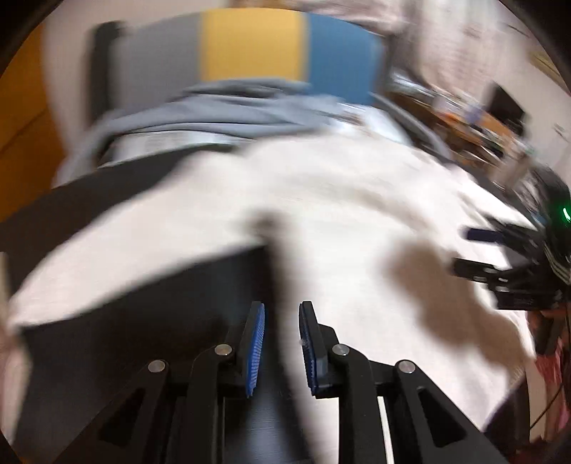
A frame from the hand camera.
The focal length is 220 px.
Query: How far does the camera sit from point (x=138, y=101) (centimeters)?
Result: It's about 57.7 cm away.
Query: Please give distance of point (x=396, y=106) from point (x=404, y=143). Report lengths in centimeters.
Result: About 24.4 cm apart.
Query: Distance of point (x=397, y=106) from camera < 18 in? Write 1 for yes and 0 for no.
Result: 0
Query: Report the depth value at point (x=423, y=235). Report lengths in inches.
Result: I'd estimate 9.1 in.
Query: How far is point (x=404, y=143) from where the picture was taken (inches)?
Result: Depth: 27.5 in.
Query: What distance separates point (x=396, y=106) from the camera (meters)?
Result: About 0.748 m from the camera.
